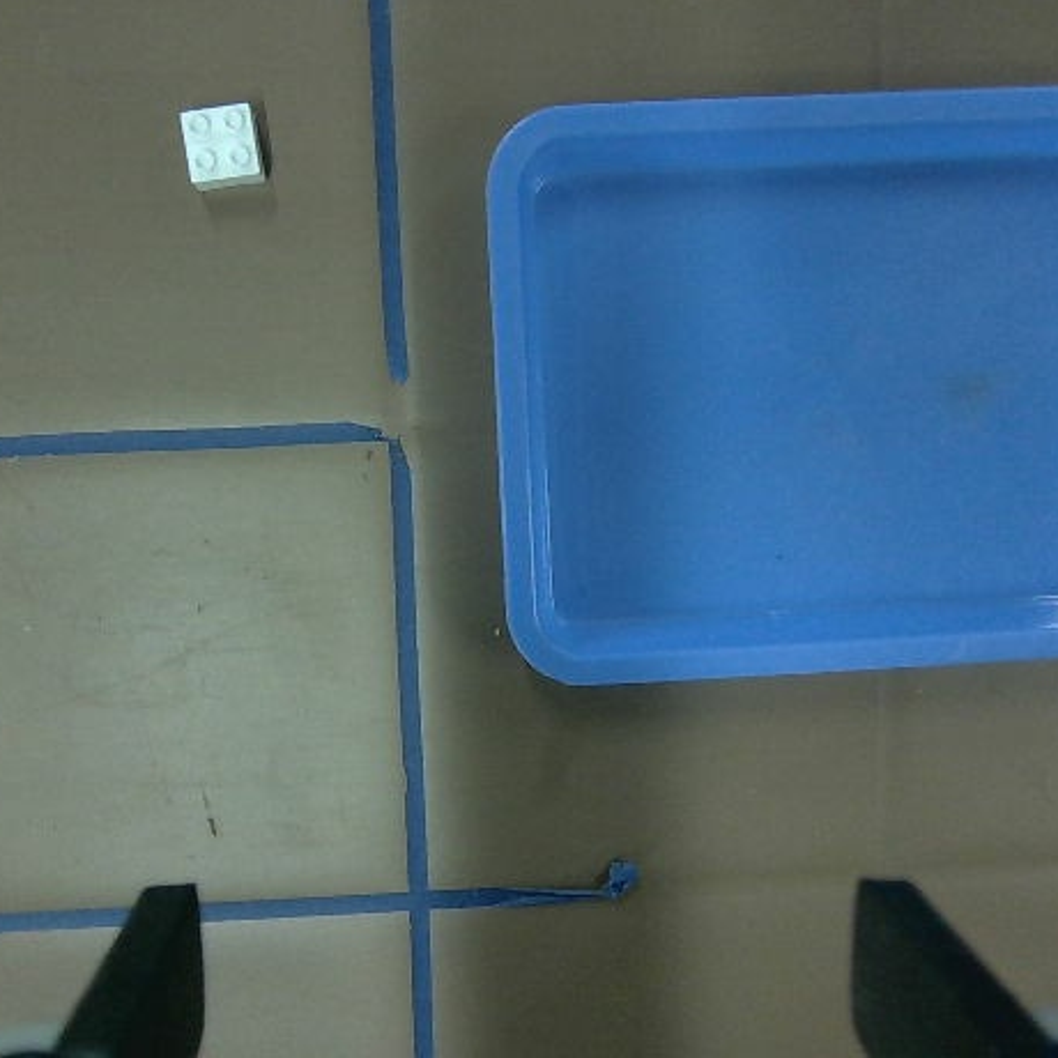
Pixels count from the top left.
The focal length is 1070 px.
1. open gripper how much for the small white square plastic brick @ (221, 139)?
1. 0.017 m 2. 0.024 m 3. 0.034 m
3. 0.034 m
